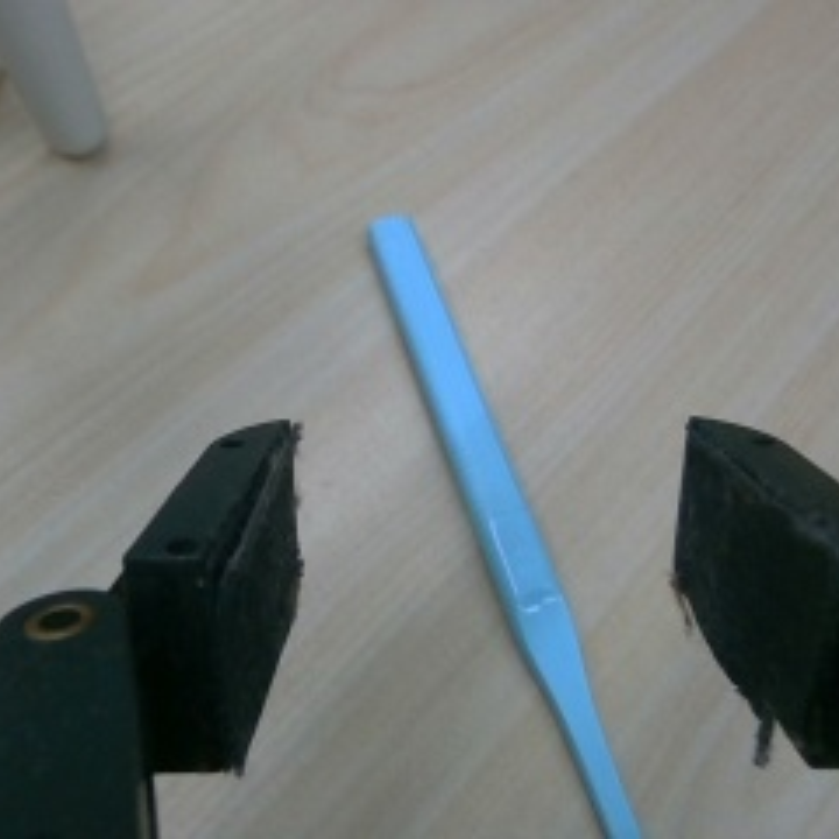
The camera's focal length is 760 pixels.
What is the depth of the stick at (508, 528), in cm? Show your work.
Physical size ≈ 1.2 cm
Endpoints: (480, 539), (533, 519)
Size in pixels = √((533 - 480)² + (539 - 519)²) = 57 px
Distance from the camera = focal length · physical size / size in pixels = 760 · 1.2 / 57 = 16.0 cm
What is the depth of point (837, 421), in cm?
18.3
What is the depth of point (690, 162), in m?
0.22
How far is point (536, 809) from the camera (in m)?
0.14
